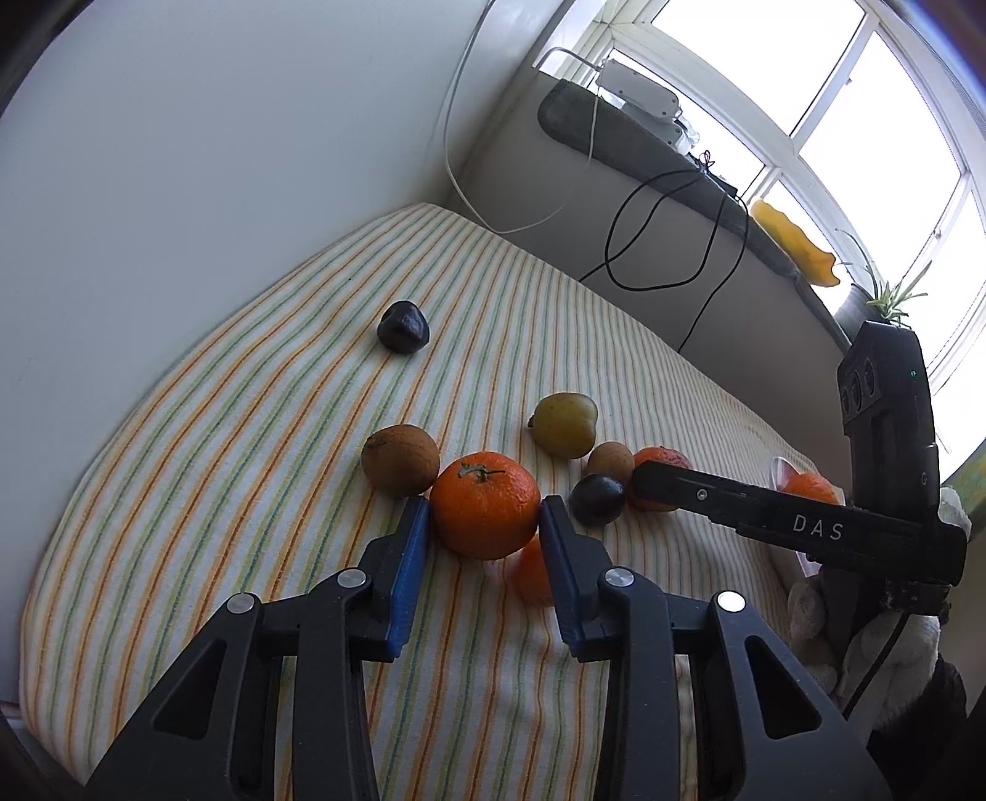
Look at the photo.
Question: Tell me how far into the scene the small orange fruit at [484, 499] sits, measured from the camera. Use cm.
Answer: 11.0

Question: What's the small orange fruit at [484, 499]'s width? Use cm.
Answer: 3.4

